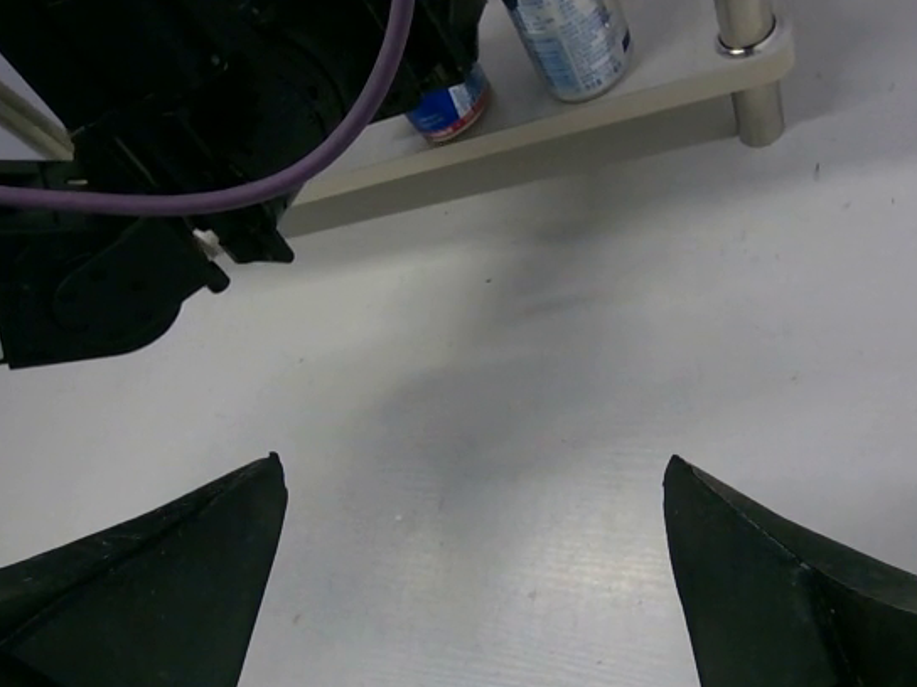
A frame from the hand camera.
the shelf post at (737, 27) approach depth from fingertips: 25.4 centimeters
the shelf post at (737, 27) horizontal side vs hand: right
